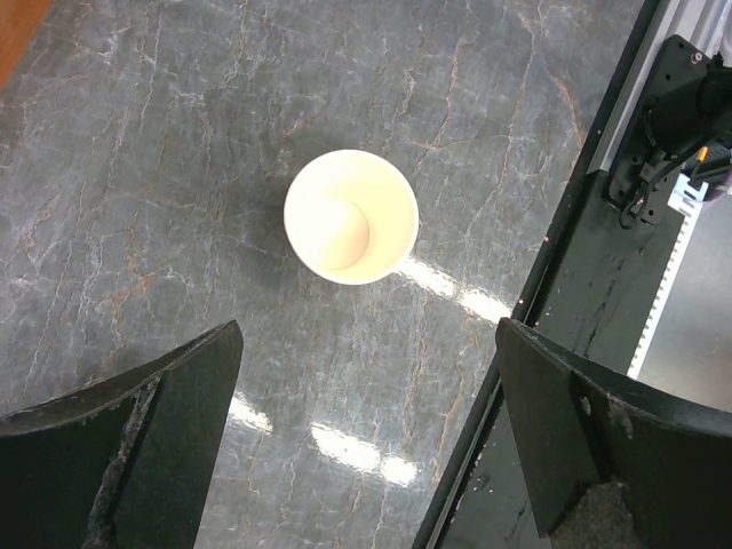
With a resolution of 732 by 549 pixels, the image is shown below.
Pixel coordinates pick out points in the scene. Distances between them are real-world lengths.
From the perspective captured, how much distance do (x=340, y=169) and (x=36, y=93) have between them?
0.779ft

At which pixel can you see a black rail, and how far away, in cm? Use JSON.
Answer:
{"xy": [606, 280], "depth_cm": 44.2}

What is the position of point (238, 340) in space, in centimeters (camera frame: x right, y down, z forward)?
(-4.4, 2.1, 14.8)

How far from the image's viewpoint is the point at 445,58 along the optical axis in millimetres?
412

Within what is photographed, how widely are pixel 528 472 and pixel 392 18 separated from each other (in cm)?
40.1

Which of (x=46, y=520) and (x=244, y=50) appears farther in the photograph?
(x=244, y=50)

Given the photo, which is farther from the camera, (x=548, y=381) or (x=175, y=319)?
(x=175, y=319)

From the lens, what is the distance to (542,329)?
42.5cm

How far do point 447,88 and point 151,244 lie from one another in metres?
0.290

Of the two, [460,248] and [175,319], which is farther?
[460,248]

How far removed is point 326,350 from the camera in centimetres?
37.6

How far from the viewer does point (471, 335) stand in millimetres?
408

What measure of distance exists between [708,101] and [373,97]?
0.927 ft

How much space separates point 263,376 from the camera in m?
0.363

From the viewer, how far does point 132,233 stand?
34.3cm

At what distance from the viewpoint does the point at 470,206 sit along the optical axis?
1.353 ft

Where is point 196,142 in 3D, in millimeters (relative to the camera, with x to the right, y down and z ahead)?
(-141, -107, 357)

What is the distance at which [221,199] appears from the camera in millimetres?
360
